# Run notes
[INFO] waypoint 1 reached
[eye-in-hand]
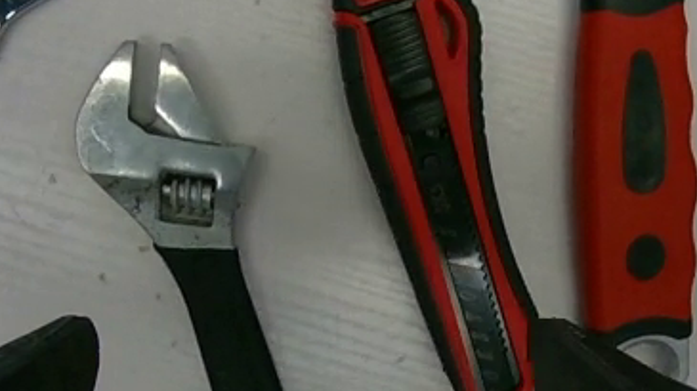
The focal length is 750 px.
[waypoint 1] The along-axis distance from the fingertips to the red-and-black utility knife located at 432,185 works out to 68 mm.
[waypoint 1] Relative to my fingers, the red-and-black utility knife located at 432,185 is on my right.
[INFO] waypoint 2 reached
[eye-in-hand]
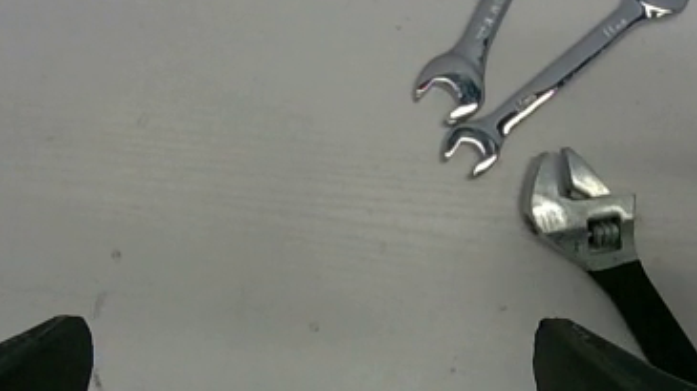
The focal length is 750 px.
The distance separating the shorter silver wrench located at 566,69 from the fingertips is 249 mm.
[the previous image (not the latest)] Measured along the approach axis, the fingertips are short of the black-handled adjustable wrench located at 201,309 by 47 mm.
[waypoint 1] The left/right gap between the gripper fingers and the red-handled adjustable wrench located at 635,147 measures 91 mm right.
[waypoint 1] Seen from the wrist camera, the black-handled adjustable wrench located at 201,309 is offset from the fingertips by 36 mm left.
